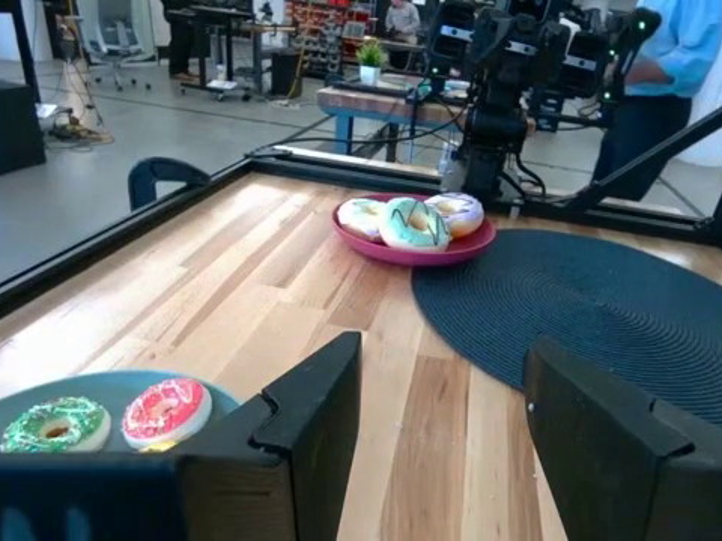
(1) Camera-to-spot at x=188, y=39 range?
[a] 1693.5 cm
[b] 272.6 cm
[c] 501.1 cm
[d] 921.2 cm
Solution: c
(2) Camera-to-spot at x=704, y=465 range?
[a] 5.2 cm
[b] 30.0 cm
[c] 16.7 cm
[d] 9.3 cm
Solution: a
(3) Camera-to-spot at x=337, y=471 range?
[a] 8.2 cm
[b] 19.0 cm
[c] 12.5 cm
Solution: a
